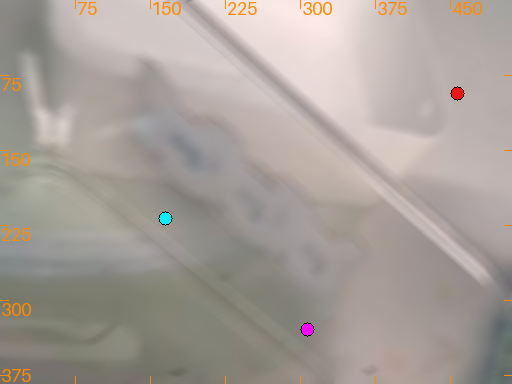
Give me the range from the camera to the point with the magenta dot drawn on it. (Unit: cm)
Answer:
Looks like 24.4 cm.
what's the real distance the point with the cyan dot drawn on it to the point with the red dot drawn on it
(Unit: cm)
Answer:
About 24.7 cm, straight-line.
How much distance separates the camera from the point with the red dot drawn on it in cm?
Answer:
38.6 cm, roughly.
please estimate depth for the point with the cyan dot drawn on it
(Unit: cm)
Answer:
Its depth is about 24.8 cm.
